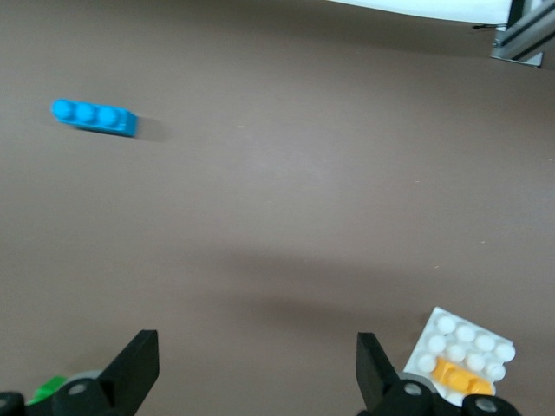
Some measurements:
Does the yellow block @ (x=460, y=374) sit on the left-hand side of the gripper in this picture? (Y/N)
Answer:
N
How far is it, along the gripper's heading, from the fingertips to the yellow block @ (x=460, y=374) (m)?
Answer:
approximately 0.286 m
